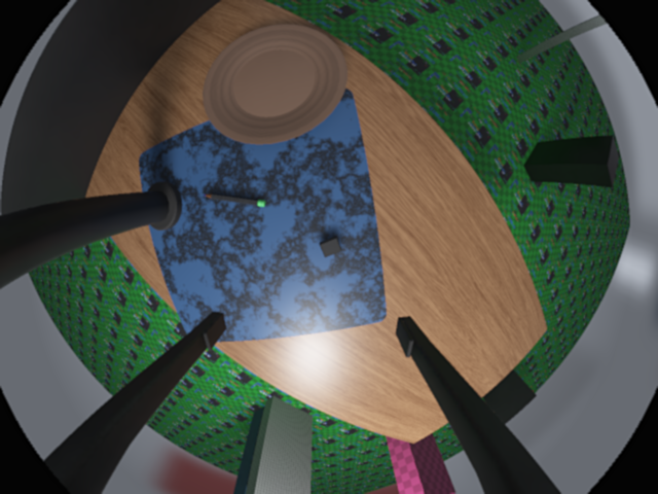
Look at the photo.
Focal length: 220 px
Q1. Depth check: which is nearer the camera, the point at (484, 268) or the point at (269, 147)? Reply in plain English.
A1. The closer one is the point at (269, 147).

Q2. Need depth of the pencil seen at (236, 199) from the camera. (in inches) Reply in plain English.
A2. 12.9 inches.

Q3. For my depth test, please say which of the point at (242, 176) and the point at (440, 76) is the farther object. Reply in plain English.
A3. The point at (440, 76), I'd say.

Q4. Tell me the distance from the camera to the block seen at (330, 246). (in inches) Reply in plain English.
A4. Somewhere near 13.5 inches.

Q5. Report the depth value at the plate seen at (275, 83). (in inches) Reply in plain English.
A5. Looks like 11.4 inches.

